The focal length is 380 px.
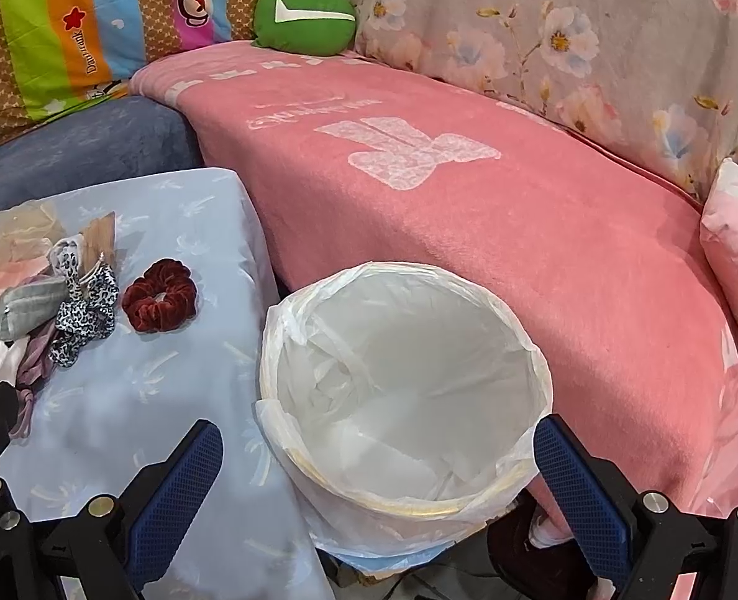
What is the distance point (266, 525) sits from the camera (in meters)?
0.21

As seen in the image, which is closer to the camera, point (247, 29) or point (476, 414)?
point (476, 414)

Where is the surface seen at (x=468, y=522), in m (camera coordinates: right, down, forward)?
(0.069, 0.154, 0.229)

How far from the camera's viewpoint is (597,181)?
594 mm

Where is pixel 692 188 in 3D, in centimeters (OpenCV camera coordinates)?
(74.5, -27.1, 63.1)

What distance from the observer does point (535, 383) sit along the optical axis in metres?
0.31

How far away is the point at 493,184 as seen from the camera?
1.666 feet

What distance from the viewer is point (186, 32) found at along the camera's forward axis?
867 millimetres

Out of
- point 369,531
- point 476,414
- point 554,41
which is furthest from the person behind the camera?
point 554,41

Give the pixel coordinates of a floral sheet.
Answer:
[577, 12]

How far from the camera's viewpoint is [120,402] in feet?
0.83

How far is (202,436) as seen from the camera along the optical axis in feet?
0.31

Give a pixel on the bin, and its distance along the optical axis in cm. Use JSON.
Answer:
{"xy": [406, 392], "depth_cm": 48.8}

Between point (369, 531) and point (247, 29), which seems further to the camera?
point (247, 29)

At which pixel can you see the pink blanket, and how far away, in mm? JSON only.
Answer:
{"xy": [509, 224], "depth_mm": 439}

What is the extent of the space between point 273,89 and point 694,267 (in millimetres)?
861

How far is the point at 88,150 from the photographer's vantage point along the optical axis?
61.3 cm

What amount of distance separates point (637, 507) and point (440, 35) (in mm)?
1165

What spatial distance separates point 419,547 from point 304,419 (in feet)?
0.63

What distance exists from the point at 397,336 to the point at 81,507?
363 mm
